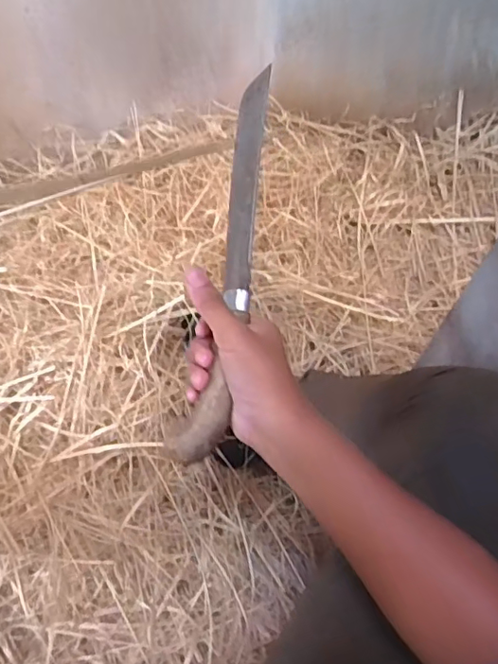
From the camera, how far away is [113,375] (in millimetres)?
768

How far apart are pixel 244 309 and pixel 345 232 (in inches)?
22.28

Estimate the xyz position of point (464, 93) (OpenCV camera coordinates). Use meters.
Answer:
(0.407, -0.452, 1.058)

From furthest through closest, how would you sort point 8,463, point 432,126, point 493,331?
point 432,126
point 8,463
point 493,331

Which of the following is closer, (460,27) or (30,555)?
(30,555)

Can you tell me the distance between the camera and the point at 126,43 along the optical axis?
0.828 m

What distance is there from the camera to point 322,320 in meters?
0.909

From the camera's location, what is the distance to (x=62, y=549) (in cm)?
70.2

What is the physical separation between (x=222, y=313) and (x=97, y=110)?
0.642 m

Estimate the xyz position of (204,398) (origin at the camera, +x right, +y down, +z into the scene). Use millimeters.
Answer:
(-34, 51, 427)

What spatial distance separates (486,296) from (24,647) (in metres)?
0.695

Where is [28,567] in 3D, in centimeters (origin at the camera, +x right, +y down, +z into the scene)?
(-29.2, 31.2, 73.2)

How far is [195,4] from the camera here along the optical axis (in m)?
0.805

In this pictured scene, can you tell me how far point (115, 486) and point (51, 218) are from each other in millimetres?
433

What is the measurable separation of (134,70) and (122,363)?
0.460 metres

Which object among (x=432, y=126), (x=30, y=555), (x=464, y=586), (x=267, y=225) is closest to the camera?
(x=464, y=586)

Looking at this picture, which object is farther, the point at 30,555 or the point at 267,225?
the point at 267,225

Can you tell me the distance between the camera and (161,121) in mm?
946

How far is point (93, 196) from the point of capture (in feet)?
2.899

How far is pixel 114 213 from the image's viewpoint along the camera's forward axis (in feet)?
2.893

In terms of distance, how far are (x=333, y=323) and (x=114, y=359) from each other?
35.7 centimetres

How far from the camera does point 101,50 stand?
82.7cm

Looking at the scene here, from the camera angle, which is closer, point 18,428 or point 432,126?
point 18,428
